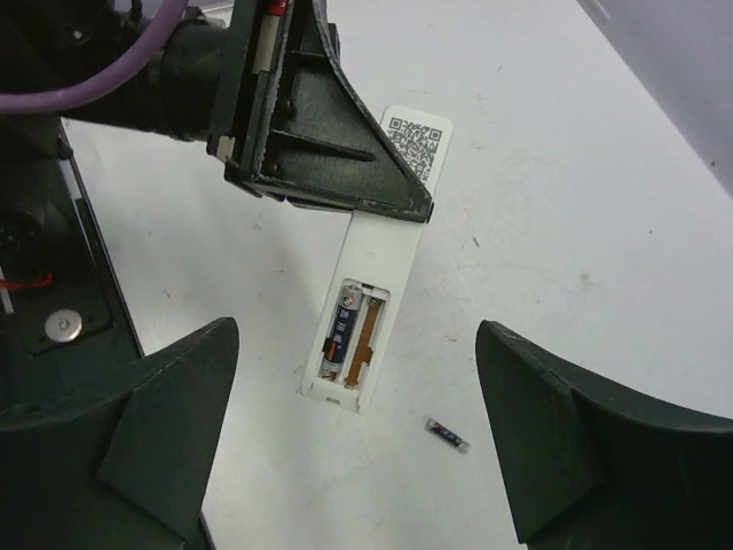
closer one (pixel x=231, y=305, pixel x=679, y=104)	pixel x=231, y=305
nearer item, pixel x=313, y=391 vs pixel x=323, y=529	pixel x=313, y=391
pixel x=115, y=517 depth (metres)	0.077
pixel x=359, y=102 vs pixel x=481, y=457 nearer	pixel x=359, y=102
